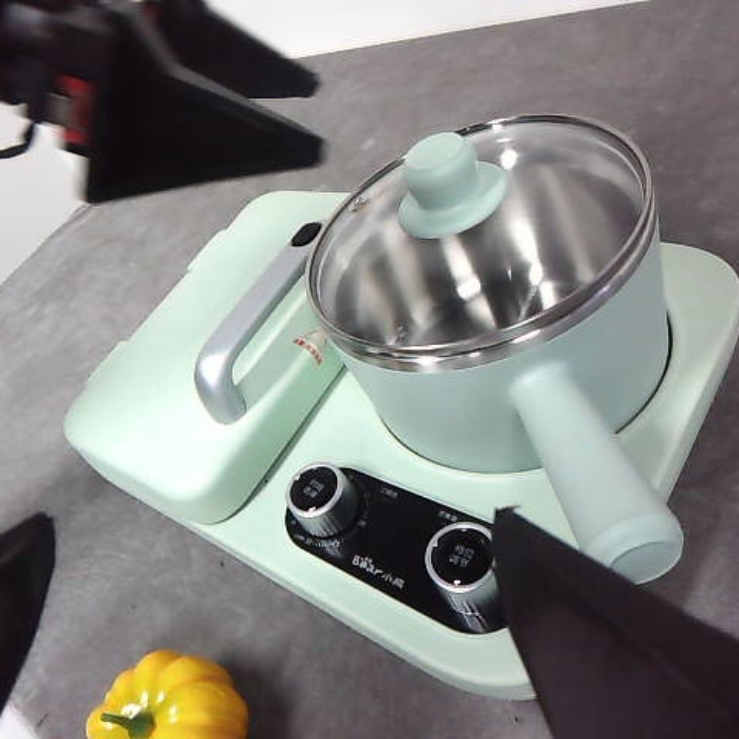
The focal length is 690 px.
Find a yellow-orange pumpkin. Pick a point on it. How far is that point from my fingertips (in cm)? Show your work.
Where the fingertips would meet: pixel (278, 534), depth ≈ 12.3 cm
Yellow-orange pumpkin: pixel (165, 702), depth ≈ 33.7 cm
Forward = object depth − fingertip depth = 33.7 − 12.3 = 21.4 cm
Right of the fingertips ≈ -5.3 cm
Down from the fingertips ≈ 13.3 cm
Straight-line distance = √(forward² + right² + down²) = √(21.4² + (-5.3)² + 13.3²) = 25.7 cm
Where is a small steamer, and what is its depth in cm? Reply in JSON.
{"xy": [536, 370], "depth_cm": 27.4}
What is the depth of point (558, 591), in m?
0.10
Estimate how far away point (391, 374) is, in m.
0.30
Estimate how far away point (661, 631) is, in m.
0.08
